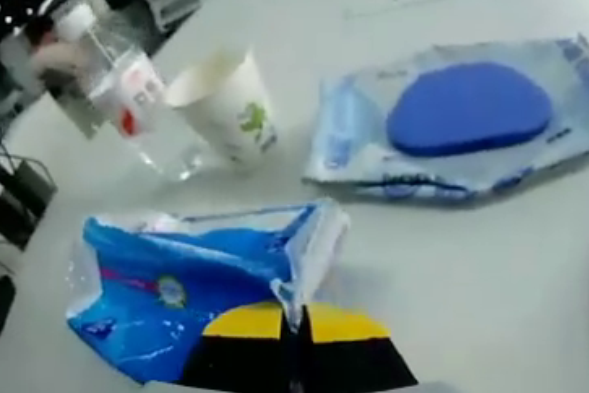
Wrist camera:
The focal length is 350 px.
Q: How wide does the paper cup near column 219, row 95 measure? No need to be exact.
A: ~6 cm
Q: Could you estimate how far the blue lid is from the camera? No need to be exact.
A: ~20 cm
Q: Let me know the depth of the paper cup near column 219, row 95. No need to be exact.
A: ~22 cm
